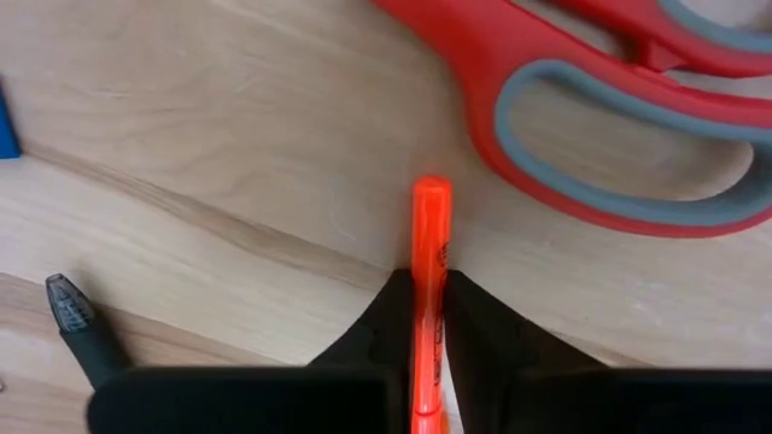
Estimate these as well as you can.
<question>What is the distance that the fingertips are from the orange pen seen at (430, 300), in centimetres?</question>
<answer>Distance from the fingertips to the orange pen seen at (430, 300): 1.3 cm.</answer>
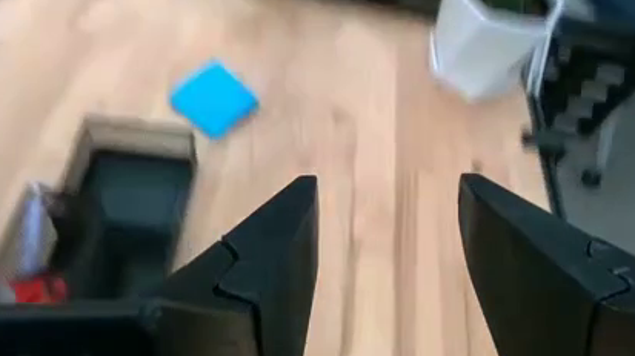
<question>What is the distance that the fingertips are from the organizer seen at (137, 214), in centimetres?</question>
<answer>Distance from the fingertips to the organizer seen at (137, 214): 42.5 cm.</answer>
